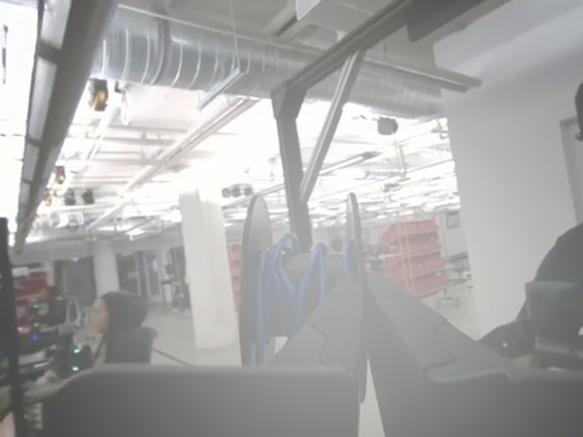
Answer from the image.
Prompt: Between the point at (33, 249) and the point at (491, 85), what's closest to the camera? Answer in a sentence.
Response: That would be the point at (491, 85).

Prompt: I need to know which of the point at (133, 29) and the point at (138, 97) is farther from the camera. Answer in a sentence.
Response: The more distant is the point at (138, 97).

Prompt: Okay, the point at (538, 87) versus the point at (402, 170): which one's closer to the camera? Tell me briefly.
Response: the point at (538, 87)

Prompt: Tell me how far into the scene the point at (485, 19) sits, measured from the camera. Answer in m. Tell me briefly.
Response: 3.17 m.

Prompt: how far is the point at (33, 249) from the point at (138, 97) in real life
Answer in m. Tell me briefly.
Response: Approximately 2.80 m.

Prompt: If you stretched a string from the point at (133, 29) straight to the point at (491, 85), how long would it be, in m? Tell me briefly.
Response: ~2.75 m

